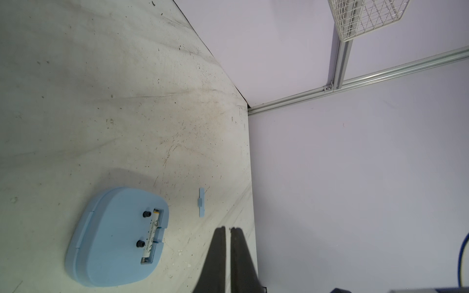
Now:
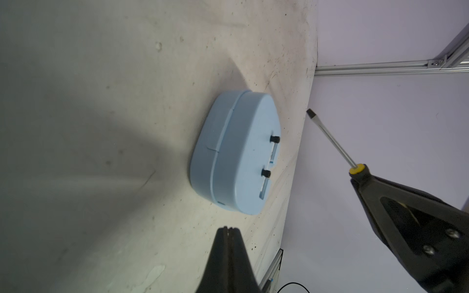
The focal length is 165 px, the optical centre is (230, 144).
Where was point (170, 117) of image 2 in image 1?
[35, 236]
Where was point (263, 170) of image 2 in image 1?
[139, 241]
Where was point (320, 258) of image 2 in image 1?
[298, 283]
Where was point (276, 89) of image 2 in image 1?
[184, 155]
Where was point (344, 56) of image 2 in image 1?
[265, 96]
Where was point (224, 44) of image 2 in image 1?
[93, 162]
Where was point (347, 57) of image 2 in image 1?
[268, 97]
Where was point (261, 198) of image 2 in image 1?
[149, 262]
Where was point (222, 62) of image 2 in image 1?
[93, 174]
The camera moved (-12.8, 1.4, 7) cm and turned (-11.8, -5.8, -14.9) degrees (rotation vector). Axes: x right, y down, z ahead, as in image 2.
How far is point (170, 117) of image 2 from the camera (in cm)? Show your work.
Same point in image 1: (35, 236)
Lens distortion: small, but non-square pixels can throw off triangulation
Estimated depth ≈ 9.8 cm
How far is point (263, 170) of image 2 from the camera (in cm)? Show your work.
Same point in image 1: (139, 241)
Lens distortion: small, but non-square pixels can throw off triangulation
Estimated depth ≈ 14.0 cm
